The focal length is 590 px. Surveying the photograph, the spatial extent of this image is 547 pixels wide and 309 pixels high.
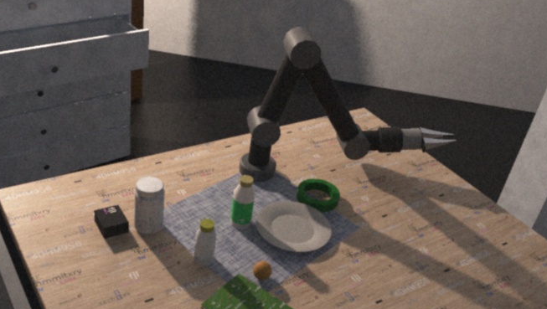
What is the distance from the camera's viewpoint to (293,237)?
1.377 m

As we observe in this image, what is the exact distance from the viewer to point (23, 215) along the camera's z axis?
4.323 feet

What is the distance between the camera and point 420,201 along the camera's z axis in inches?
62.02

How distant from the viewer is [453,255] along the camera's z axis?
55.48 inches

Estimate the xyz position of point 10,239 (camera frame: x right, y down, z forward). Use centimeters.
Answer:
(-95.2, 30.9, 214.6)

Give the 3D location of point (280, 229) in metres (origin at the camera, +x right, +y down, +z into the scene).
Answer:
(0.016, 0.175, 1.395)

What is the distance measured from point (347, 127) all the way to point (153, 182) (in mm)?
549

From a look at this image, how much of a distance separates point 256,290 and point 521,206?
4.701 feet

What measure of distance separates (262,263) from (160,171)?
43.3 centimetres

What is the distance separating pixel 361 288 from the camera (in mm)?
1277

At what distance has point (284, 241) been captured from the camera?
135.7cm

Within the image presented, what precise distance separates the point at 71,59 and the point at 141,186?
99.1 cm

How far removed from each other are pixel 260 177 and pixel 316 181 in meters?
0.144

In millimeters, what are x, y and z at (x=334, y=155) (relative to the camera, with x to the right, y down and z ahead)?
(175, 2, 1707)

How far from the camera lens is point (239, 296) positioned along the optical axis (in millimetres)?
1195

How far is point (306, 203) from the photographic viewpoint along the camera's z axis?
1476mm

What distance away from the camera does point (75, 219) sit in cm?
133.0
